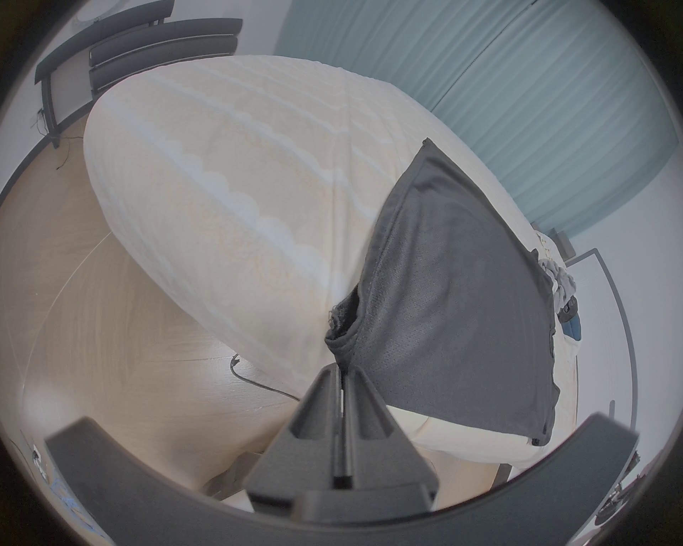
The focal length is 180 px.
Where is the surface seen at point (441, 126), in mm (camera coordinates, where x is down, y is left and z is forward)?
(-709, -494, 672)

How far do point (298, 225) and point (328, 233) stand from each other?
0.02 meters

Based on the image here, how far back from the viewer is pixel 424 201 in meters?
0.20

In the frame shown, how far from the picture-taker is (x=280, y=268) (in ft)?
0.33

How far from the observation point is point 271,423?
1.216 ft

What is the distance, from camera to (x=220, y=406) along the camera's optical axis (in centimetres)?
33.7

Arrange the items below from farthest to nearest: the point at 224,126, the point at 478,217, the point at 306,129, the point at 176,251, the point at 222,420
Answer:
1. the point at 222,420
2. the point at 478,217
3. the point at 306,129
4. the point at 224,126
5. the point at 176,251

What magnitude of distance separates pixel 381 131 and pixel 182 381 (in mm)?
661

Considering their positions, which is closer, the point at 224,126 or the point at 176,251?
the point at 176,251

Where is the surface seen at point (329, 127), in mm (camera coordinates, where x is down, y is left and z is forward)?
(-171, 11, 181)

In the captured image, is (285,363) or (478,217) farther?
(478,217)

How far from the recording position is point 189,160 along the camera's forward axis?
0.312ft

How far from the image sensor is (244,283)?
9.6 cm

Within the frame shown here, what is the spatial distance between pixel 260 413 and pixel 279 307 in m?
0.46

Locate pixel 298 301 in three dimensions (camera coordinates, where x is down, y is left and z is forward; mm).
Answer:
(16, 23, 101)

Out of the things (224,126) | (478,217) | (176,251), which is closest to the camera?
(176,251)

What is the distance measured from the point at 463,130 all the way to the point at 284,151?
1653 millimetres

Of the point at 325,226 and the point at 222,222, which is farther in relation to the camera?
the point at 325,226

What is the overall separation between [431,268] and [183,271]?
197 millimetres

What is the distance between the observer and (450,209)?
22.3 centimetres

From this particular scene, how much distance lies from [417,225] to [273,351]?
16.6 centimetres

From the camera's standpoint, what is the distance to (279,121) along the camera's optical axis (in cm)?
14.9

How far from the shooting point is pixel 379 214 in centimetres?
15.2
